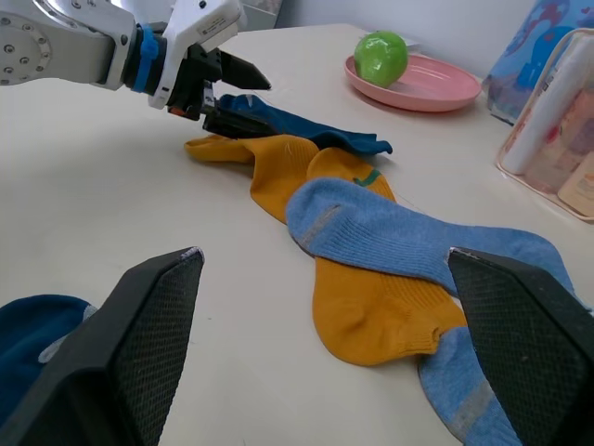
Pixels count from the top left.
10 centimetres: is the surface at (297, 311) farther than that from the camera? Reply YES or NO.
YES.
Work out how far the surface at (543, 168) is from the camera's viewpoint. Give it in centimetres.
The distance between the lens and the surface at (543, 168) is 35.8 centimetres.
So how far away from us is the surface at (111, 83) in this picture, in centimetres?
Looking through the camera, the surface at (111, 83) is about 28.6 centimetres away.
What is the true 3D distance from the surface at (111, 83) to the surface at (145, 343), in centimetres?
The straight-line distance between the surface at (111, 83) and the surface at (145, 343) is 28.5 centimetres.
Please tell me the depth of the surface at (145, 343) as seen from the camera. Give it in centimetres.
The surface at (145, 343) sits 6.5 centimetres from the camera.
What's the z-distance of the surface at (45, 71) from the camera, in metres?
The range from the camera to the surface at (45, 71) is 0.256 metres.
